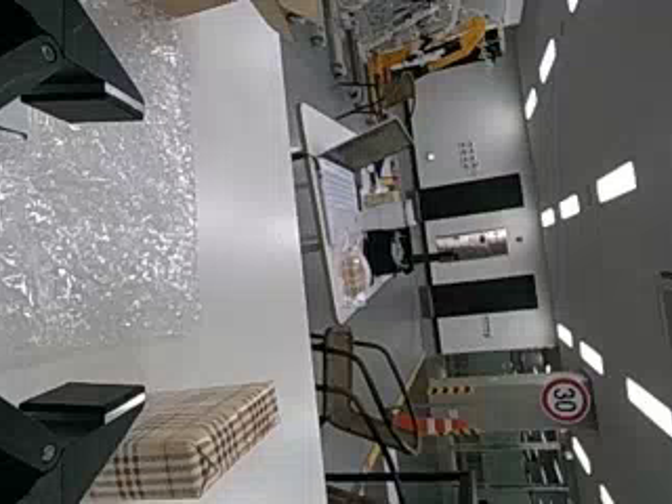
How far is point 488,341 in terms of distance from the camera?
1004.8 cm

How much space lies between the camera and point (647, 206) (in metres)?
4.199

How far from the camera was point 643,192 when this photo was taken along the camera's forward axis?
4.265 m

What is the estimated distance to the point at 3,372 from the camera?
0.253m

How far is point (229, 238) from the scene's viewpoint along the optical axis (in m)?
0.519

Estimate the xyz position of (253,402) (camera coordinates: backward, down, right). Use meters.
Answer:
(-0.290, 0.095, -0.052)

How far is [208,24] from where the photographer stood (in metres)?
0.541

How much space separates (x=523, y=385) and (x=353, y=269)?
7.287 m

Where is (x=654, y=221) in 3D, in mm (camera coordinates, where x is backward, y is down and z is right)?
(-4096, -282, 2941)

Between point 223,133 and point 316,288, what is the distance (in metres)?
2.634

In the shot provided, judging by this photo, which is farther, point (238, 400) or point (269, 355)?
point (269, 355)

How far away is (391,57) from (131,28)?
6541 millimetres

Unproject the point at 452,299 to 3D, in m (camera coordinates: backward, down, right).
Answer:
(-10.179, 1.061, 2.620)

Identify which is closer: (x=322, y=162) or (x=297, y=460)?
(x=297, y=460)

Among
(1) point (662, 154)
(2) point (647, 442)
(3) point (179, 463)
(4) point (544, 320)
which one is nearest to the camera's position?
(3) point (179, 463)

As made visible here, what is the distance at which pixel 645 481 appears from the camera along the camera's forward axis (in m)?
5.121

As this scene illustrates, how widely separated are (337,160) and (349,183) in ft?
0.688

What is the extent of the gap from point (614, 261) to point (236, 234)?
5.892m

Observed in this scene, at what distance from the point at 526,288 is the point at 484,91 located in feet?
14.157

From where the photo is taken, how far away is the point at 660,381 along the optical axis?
14.305 ft

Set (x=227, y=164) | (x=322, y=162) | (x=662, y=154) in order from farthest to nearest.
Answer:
(x=662, y=154) → (x=322, y=162) → (x=227, y=164)

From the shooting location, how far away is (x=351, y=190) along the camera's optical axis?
5.021 feet

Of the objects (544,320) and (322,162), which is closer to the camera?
(322,162)
